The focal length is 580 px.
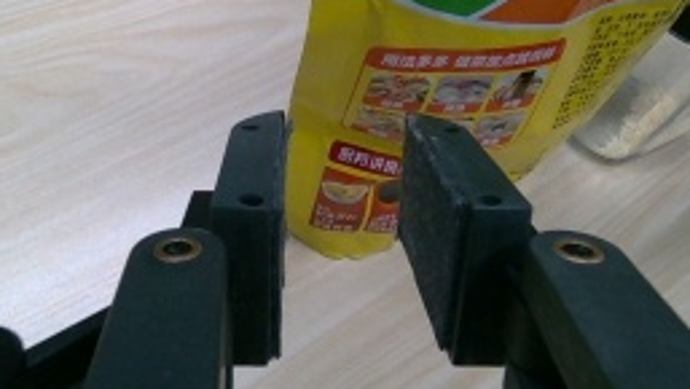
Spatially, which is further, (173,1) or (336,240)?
(173,1)

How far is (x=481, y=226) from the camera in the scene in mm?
79

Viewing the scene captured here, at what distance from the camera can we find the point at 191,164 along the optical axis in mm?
215

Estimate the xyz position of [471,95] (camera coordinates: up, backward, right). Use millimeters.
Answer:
(24, -142, 30)

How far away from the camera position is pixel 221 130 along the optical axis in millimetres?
227

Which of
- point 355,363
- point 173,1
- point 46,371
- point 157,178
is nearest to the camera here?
point 46,371

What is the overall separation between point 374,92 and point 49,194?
0.410 ft

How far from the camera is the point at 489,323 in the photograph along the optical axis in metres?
0.085

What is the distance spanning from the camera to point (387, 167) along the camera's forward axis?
0.166 metres

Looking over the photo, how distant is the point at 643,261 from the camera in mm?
234

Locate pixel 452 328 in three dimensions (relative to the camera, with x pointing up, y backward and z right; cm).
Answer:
(-1.9, -8.6, 1.5)

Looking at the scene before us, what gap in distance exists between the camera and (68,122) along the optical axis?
213 mm

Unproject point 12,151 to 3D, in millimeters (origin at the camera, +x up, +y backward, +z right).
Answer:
(15, -201, -120)

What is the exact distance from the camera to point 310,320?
0.191 metres

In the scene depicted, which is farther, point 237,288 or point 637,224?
point 637,224

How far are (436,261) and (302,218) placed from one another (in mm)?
104

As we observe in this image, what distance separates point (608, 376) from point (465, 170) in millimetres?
39

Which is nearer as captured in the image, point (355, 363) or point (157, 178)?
point (355, 363)

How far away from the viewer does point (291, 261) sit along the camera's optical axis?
20.1 cm

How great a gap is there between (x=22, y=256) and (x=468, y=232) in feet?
0.516

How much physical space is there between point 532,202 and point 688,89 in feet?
0.232

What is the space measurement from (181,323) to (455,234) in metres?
0.039

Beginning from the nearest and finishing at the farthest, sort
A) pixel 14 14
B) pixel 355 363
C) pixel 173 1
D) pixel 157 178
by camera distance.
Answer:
pixel 355 363 < pixel 157 178 < pixel 14 14 < pixel 173 1
